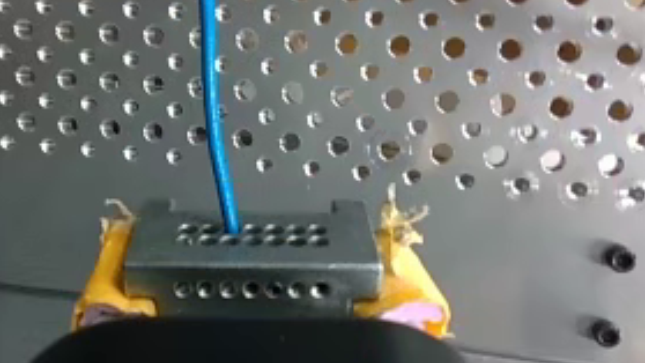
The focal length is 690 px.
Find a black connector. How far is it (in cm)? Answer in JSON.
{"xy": [618, 255], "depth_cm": 26.0}
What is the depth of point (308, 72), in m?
0.28
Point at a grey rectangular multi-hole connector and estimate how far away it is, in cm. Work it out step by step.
Pixel: (297, 267)
Edge pixels: (128, 258), (377, 258)
Apparent size = 377 - 128 = 249 px
True size ≈ 4.2 cm
Depth = focal length × true size / apparent size = 690 × 4.2 / 249 = 11.6 cm
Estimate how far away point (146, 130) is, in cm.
30.0
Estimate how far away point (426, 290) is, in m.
0.12
